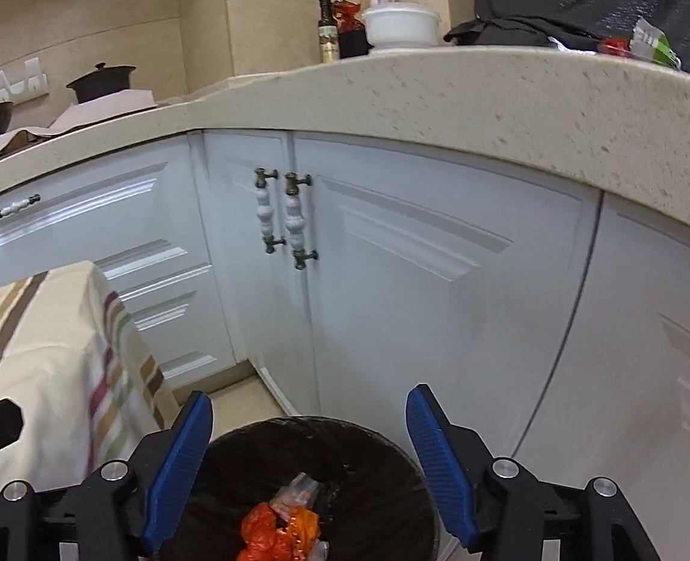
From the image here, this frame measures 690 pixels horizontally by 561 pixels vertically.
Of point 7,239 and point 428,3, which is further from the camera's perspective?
point 428,3

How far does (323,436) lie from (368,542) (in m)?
0.132

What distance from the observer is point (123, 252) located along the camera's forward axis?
0.679 m

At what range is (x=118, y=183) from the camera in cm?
62.0

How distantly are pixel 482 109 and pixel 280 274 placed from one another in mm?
433

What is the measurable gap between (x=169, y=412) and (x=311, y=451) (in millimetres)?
283

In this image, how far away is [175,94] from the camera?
3.498 ft

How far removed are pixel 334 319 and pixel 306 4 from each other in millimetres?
812

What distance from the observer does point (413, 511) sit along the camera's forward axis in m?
0.295

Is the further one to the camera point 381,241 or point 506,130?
point 381,241

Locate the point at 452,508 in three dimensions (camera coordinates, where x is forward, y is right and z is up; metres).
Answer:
(0.070, 0.026, -0.051)

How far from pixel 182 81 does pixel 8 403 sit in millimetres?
1298

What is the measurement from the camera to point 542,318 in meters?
0.212

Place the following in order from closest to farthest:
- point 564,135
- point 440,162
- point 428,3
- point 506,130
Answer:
point 564,135 → point 506,130 → point 440,162 → point 428,3

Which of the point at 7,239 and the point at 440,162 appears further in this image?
the point at 7,239

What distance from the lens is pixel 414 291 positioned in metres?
0.313

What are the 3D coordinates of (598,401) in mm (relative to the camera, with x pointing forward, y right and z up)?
(183, 162, -71)

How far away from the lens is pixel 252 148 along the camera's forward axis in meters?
0.490

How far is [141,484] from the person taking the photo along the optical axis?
6.5cm

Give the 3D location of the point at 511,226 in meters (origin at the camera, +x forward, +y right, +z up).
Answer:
(0.213, 0.104, 0.035)

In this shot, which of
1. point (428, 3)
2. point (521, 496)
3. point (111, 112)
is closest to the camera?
point (521, 496)

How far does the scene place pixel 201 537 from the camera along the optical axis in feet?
0.950

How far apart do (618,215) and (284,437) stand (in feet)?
1.256
